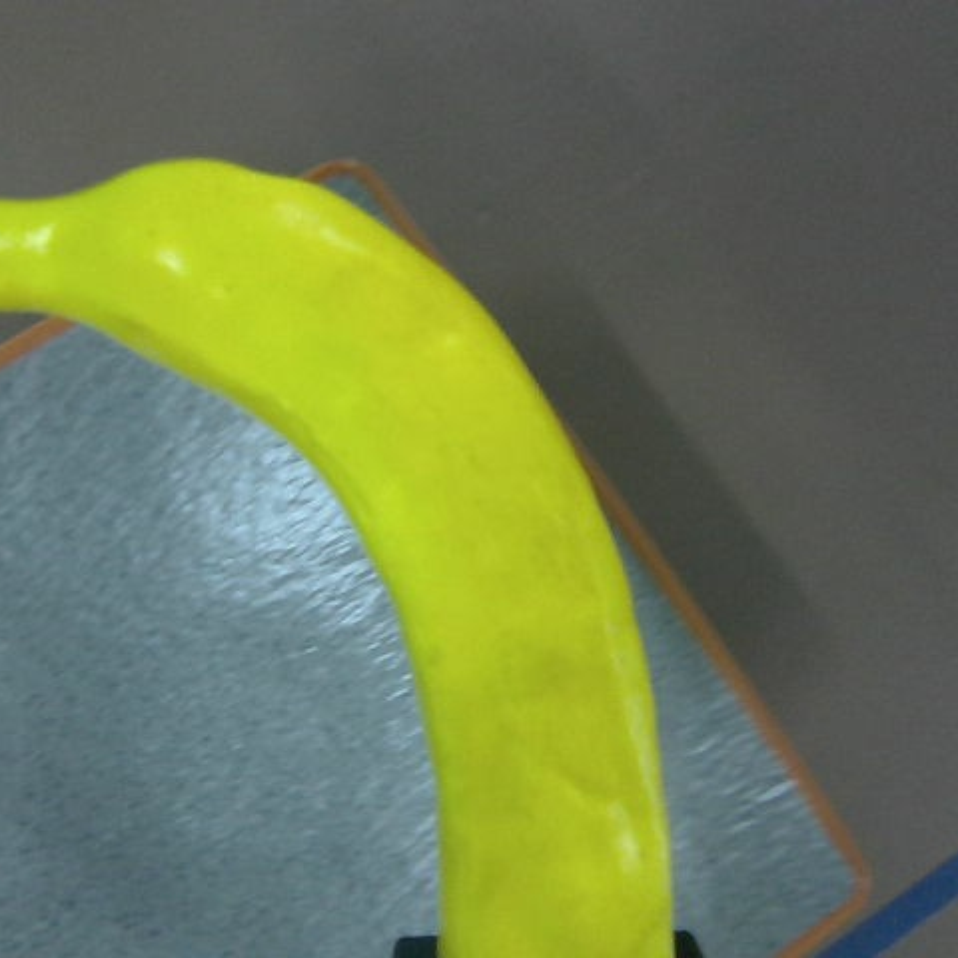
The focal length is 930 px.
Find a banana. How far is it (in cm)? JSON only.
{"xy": [242, 278], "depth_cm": 13.7}
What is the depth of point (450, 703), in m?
0.137
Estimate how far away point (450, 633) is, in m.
0.137
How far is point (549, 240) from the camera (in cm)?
28.1
